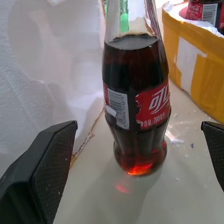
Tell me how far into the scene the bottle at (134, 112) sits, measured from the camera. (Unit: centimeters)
approx. 13.6 centimetres
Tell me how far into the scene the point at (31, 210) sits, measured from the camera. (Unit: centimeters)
approx. 6.2 centimetres
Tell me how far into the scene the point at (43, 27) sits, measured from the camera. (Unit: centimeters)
approx. 15.8 centimetres
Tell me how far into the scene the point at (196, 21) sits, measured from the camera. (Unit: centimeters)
approx. 22.1 centimetres
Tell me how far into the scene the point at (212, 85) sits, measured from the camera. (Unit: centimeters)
approx. 20.5 centimetres
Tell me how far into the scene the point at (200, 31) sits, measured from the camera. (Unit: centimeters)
approx. 19.7 centimetres
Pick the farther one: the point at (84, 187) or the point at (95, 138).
the point at (95, 138)
